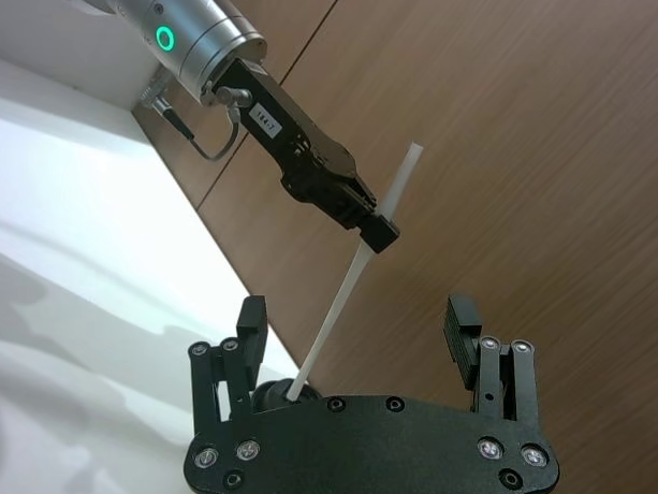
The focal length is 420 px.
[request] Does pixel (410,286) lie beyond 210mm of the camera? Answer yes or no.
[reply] Yes
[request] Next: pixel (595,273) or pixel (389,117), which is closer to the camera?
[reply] Pixel (595,273)
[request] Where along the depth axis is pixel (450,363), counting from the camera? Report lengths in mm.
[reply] 485mm
